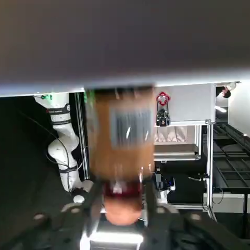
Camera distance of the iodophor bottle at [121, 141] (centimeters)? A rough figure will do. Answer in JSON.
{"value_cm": 11}
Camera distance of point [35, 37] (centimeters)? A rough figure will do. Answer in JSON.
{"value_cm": 7}
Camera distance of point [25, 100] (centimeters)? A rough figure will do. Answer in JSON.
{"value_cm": 112}
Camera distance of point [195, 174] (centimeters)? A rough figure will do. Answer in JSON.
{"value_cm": 181}
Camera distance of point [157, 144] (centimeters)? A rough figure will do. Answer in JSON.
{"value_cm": 71}
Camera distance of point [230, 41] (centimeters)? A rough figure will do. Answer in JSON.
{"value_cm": 8}
